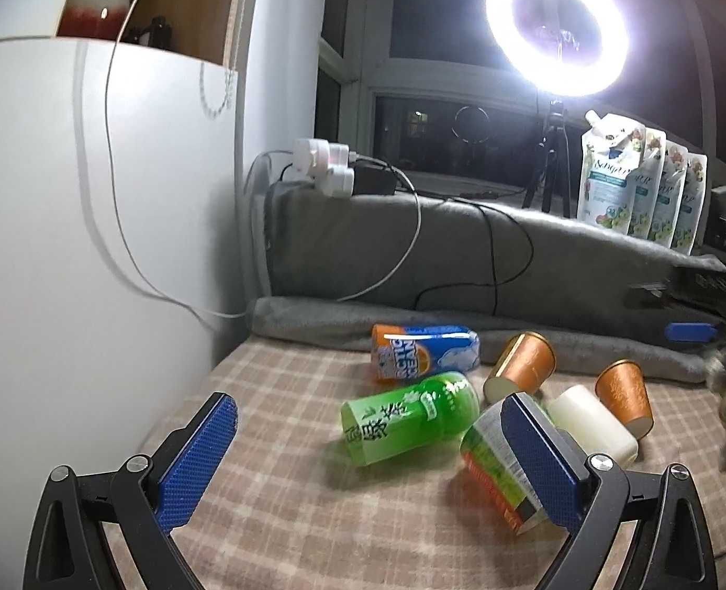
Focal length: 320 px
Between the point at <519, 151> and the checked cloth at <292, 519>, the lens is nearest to the checked cloth at <292, 519>.
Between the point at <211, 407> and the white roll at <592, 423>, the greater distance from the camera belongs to the white roll at <592, 423>.
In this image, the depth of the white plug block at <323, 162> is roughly 39.2 cm.
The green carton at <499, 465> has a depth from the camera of 19.7 cm.
